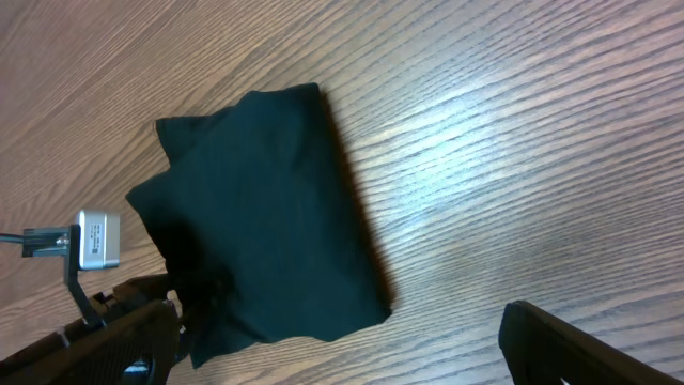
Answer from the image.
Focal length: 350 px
What's the distance to the point at (x=189, y=179) from the camera position? [m]
Answer: 0.278
What's the distance to the point at (x=584, y=144) from the camera position? [m]
Answer: 0.221
What's the distance to the point at (x=241, y=252) from the camera position? [m]
Answer: 0.275
What's the distance to the point at (x=523, y=194) from the camera position? [m]
Answer: 0.236
What's the distance to the point at (x=232, y=266) from the camera position? [m]
Answer: 0.286
What's the distance to the point at (x=420, y=366) from the camera position? [m]
Answer: 0.265
